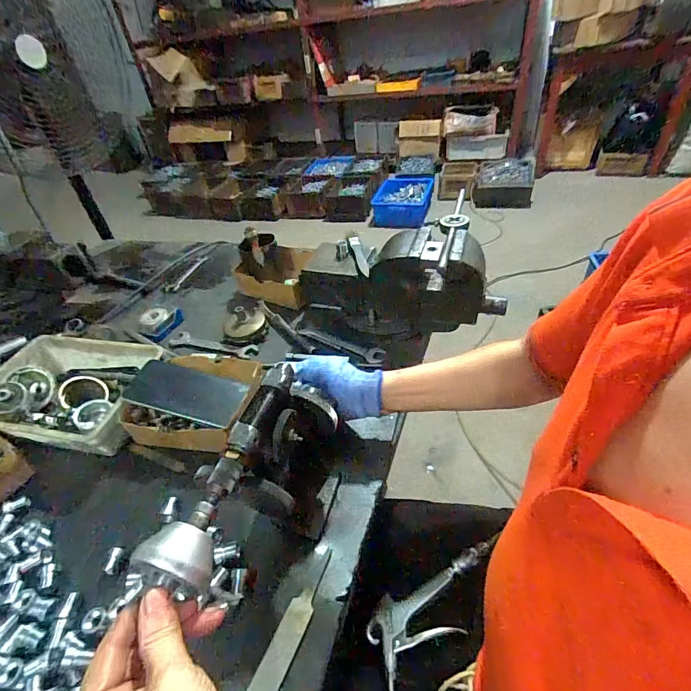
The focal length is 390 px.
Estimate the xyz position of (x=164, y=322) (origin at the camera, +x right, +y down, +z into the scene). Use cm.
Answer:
(-34.5, -4.4, 74.0)

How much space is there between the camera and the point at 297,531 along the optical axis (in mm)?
427

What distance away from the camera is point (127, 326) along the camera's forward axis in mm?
787

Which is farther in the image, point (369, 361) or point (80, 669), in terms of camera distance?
point (369, 361)

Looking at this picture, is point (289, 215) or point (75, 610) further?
point (289, 215)

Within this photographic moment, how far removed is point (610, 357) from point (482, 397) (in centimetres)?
26.8

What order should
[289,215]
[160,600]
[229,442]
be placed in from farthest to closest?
[289,215]
[229,442]
[160,600]

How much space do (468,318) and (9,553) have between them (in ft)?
2.191

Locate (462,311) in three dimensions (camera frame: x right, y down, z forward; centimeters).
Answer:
(18.9, -5.6, 62.9)

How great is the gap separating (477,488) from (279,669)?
863 millimetres

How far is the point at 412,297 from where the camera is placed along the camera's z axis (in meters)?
0.622

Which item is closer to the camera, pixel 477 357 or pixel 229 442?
pixel 229 442

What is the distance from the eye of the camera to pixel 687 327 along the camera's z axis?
0.602 feet

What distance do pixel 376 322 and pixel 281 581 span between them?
1.287ft

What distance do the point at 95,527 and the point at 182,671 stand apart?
33.5cm

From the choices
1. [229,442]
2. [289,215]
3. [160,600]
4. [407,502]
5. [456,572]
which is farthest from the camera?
[289,215]

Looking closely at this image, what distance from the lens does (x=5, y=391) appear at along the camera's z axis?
21.59 inches

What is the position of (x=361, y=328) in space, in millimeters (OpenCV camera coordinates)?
(27, -29, 661)

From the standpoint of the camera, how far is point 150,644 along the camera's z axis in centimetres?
22.0

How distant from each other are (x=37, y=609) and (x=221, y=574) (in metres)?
0.187

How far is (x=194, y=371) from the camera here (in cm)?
58.0

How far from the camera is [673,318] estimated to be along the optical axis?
0.188 meters

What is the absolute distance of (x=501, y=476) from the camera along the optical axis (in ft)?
3.591
